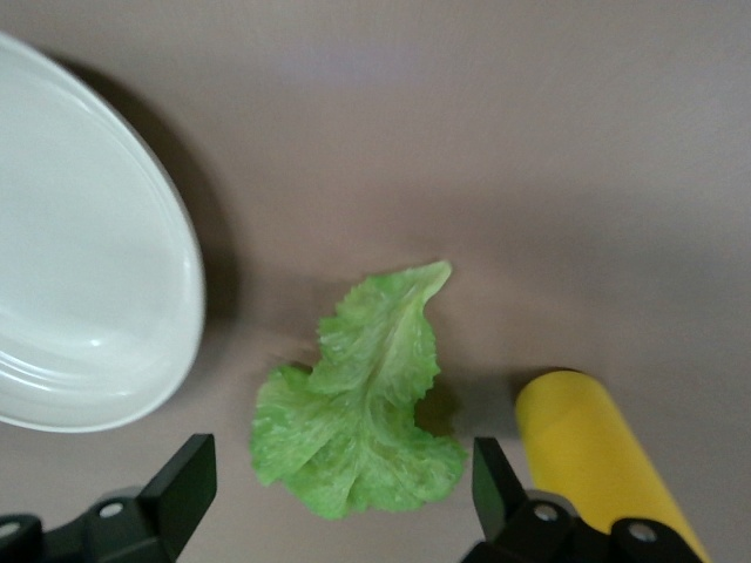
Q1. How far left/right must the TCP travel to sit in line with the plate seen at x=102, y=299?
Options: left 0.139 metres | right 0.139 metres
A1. left 0.139 metres

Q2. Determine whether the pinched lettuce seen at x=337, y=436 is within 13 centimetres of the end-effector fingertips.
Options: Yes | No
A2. Yes

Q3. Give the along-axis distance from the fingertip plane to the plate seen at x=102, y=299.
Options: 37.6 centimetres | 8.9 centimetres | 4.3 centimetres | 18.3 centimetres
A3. 8.9 centimetres

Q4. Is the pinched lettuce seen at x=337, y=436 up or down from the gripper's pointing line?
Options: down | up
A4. down

